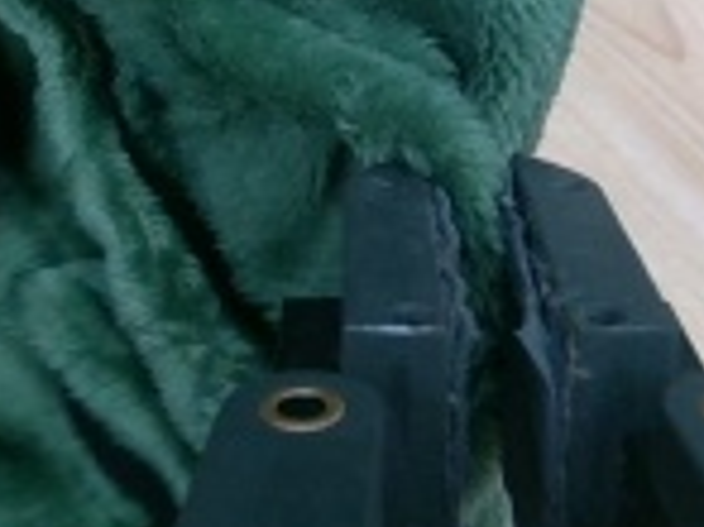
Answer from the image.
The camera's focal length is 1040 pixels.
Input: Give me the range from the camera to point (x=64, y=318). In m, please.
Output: 0.154 m
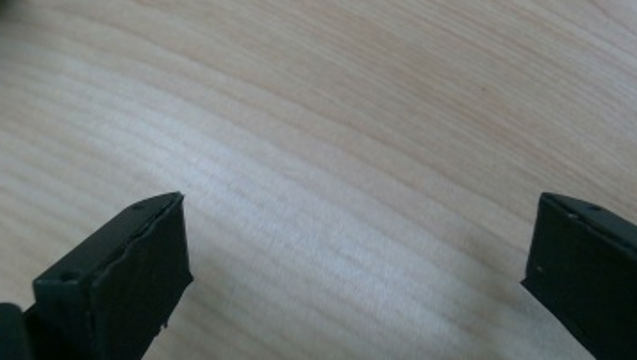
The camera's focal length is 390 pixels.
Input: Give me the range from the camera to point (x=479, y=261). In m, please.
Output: 0.110 m
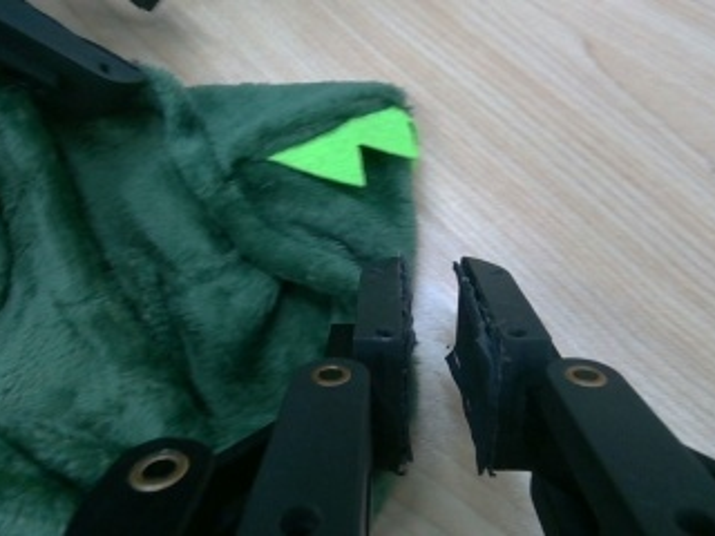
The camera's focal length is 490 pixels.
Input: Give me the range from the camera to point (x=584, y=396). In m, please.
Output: 0.063 m
